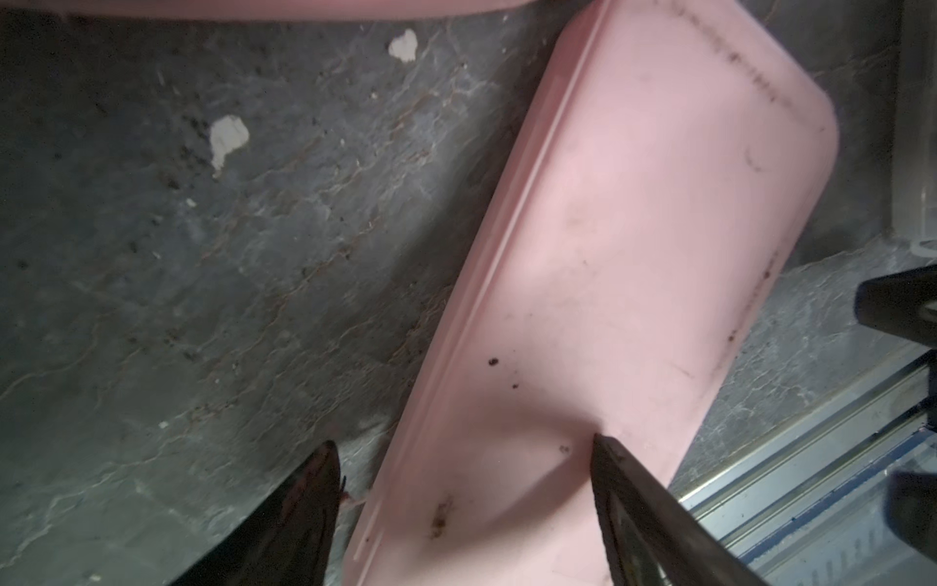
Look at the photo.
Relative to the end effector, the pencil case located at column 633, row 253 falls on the right.
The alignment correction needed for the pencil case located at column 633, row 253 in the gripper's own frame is 4.2 cm to the right and 5.7 cm up.
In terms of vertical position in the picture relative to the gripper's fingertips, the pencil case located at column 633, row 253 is further up.
